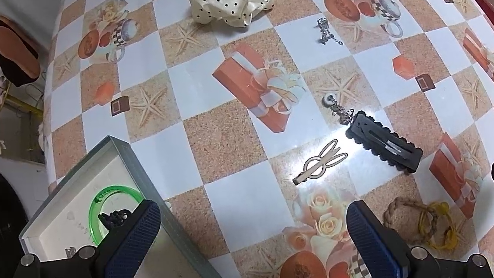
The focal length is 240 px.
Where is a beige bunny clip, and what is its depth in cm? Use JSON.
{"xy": [320, 167], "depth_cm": 21.1}
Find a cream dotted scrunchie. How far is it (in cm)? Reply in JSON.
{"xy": [229, 0], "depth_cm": 21.4}
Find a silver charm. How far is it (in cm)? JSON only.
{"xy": [338, 107], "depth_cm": 22.2}
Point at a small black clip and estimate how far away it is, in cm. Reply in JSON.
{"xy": [116, 216], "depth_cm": 19.4}
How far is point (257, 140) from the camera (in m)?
0.222
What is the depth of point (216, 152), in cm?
22.2
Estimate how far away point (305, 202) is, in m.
0.205
